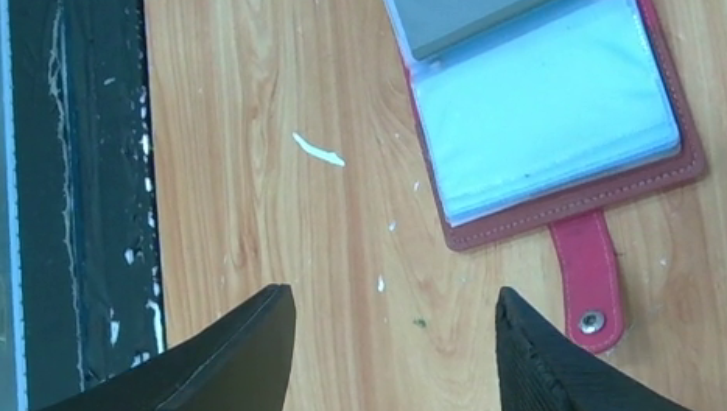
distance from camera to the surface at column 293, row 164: 0.330 meters
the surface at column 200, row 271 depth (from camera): 0.358 meters
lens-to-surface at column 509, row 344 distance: 0.115 meters
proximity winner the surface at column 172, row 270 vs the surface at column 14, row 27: The surface at column 172, row 270
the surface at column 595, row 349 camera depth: 0.223 meters
